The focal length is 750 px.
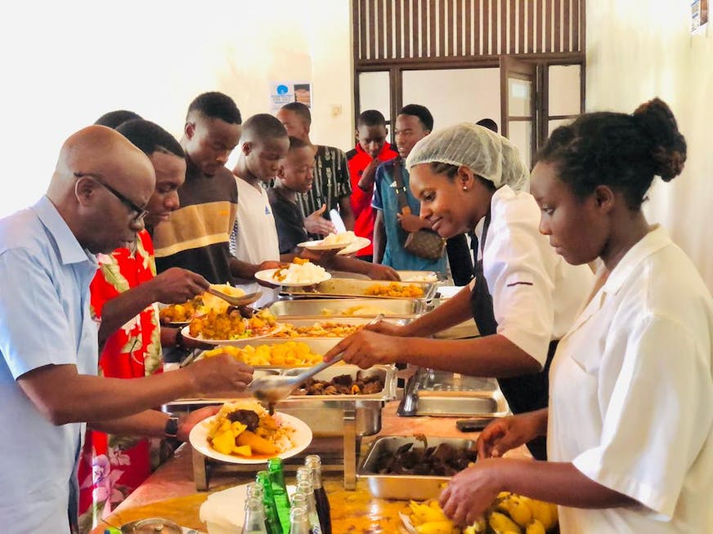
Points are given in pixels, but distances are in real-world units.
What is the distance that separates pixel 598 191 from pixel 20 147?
2.29 metres

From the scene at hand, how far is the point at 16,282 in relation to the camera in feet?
4.17

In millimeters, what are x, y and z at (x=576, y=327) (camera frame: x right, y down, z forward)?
(381, 106, 1303)

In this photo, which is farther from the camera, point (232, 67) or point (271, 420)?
point (232, 67)

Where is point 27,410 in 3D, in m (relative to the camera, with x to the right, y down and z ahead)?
(-0.58, 0.25, 1.33)

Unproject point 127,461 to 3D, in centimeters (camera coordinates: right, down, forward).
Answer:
(-57, 49, 188)

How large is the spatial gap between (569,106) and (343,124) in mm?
2150

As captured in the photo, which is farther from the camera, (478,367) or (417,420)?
(417,420)

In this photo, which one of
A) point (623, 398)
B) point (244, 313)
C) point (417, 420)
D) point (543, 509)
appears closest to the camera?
point (623, 398)

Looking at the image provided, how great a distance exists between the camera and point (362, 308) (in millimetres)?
3141

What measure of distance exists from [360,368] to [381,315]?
975 millimetres

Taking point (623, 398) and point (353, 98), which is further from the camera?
point (353, 98)

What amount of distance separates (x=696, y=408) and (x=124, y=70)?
11.2 ft

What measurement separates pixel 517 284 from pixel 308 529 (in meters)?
0.82

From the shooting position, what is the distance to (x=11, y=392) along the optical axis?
132 cm

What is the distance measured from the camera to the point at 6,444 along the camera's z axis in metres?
1.32

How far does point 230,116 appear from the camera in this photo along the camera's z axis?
2.88 metres

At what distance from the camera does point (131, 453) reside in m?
1.88

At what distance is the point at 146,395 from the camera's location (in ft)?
4.60

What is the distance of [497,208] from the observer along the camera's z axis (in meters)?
1.83

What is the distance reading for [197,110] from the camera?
9.50 ft

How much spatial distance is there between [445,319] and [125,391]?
1.19 m

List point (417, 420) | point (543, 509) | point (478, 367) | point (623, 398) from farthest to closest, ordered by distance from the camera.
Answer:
point (417, 420), point (478, 367), point (543, 509), point (623, 398)
